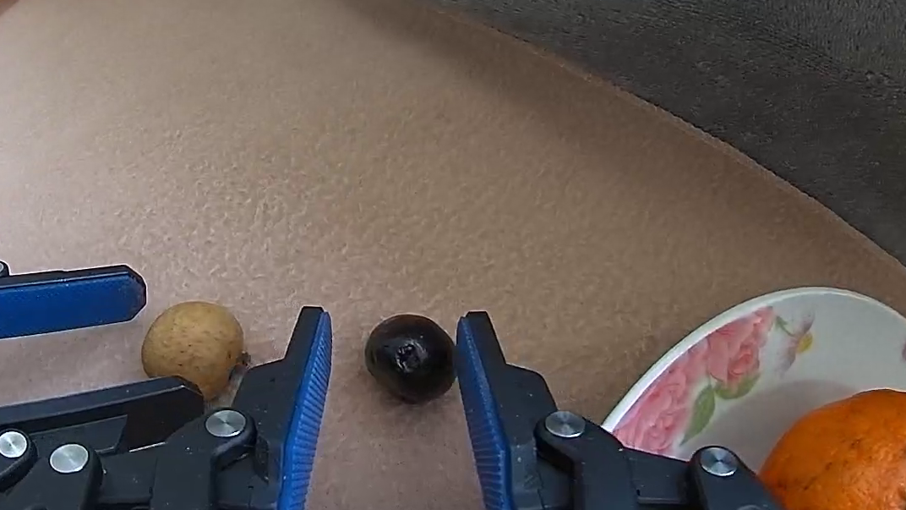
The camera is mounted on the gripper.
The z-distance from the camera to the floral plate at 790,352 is 10.9 centimetres.
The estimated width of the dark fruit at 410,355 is 2.4 centimetres.
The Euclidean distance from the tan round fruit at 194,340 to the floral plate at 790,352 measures 16.4 centimetres.
